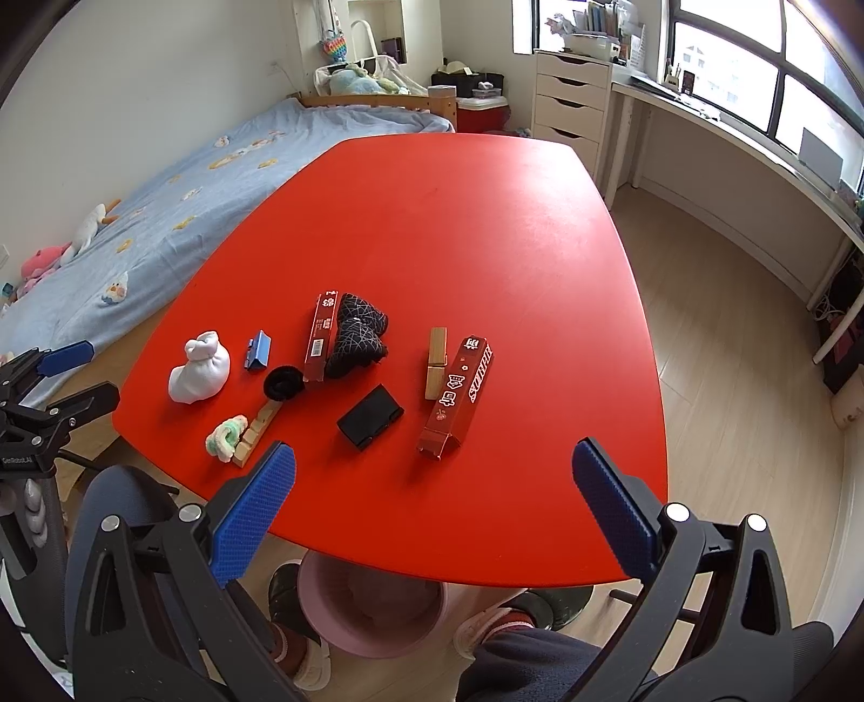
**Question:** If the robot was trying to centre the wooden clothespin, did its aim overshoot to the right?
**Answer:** Yes.

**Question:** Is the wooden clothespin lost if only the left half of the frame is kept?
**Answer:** No.

